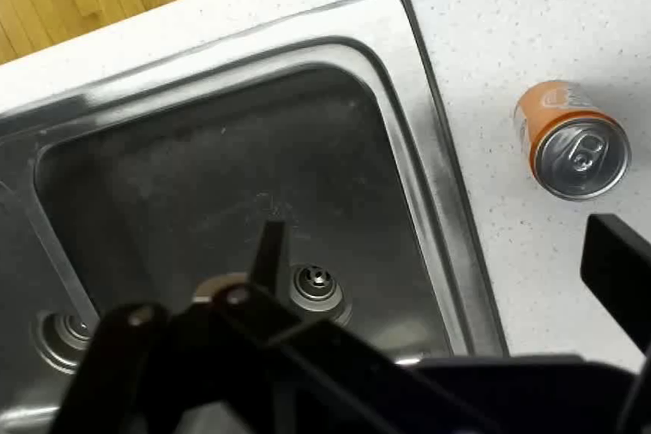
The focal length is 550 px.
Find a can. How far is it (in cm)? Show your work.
Position in the image: (577, 148)
Endpoints: (533, 175), (599, 109)
Size in pixels = sqrt((599 - 533)^2 + (175 - 109)^2) = 93 px
Actual size: about 5.3 cm
Distance = focal length * actual size / size in pixels = 550 * 5.3 / 93 = 31.3 cm
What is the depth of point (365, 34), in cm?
42.6
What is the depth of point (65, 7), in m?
1.444
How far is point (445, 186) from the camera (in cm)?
45.8
